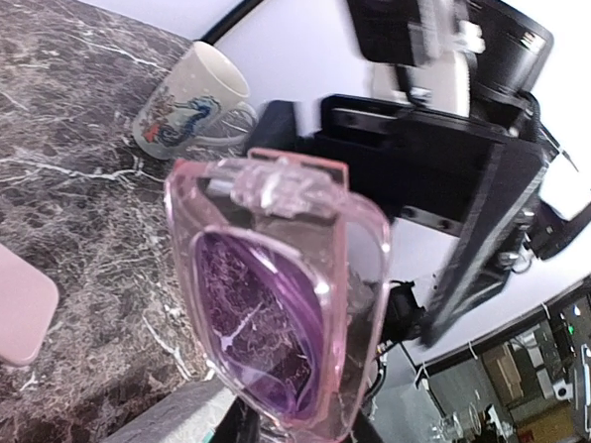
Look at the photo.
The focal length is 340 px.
Pixel (x=59, y=384) is how far from the camera? A rough figure will do. Answer: 18 centimeters.
Camera distance of pixel (x=161, y=318)? A rough figure will do. Answer: 29 centimeters.
Of pixel (x=35, y=34) and pixel (x=2, y=135), which one is farther from the camera? Answer: Pixel (x=35, y=34).
depth of pixel (x=93, y=413)
A rough figure will do. Answer: 19 centimeters.
how about pixel (x=185, y=105), is it farther than 88 centimeters from the camera Answer: Nope.
Pixel (x=59, y=384) is how far from pixel (x=35, y=34)? A rough figure will do. Answer: 42 centimeters.
